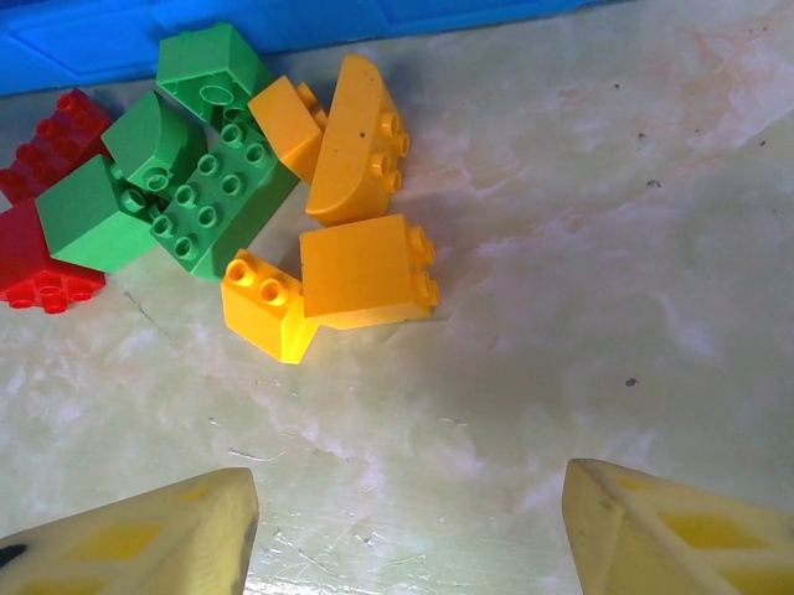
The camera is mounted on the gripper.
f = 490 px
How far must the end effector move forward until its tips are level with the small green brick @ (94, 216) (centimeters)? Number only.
12.8
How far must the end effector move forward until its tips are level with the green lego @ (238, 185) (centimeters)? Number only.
12.4
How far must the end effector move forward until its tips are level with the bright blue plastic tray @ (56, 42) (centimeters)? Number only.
16.2
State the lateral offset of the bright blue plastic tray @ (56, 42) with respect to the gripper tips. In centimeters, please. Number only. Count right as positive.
-14.9
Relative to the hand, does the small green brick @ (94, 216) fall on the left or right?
left
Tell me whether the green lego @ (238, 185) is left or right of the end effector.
left
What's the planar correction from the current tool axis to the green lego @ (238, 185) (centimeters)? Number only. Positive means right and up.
-6.6, 3.2
